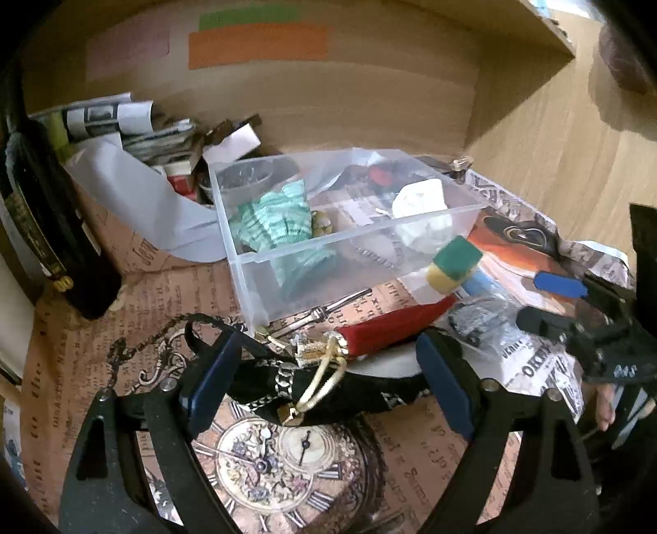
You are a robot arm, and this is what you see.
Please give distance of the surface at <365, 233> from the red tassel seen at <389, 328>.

roughly 71 mm

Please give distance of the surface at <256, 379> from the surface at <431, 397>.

roughly 118 mm

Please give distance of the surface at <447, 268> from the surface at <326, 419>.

roughly 162 mm

